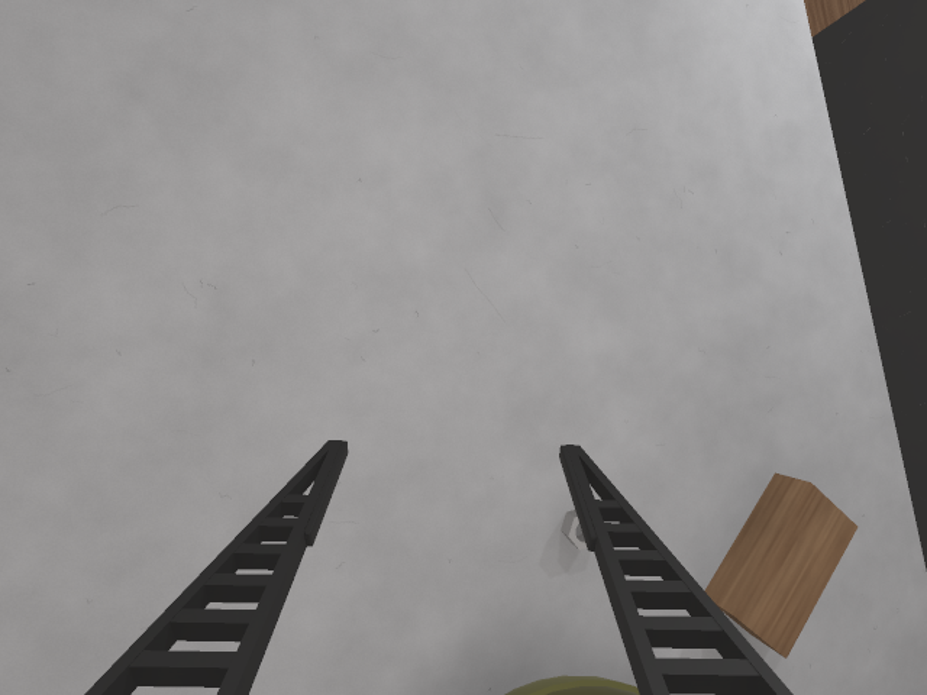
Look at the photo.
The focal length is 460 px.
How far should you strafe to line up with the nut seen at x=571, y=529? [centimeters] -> right by 6.5 centimeters
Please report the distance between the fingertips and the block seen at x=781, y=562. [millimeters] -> 258 millimeters
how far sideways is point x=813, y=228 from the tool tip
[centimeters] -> right by 25.3 centimeters
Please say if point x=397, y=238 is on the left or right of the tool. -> left
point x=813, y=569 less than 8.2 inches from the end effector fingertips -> no
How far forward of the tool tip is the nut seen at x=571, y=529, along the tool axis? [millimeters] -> 75 millimeters
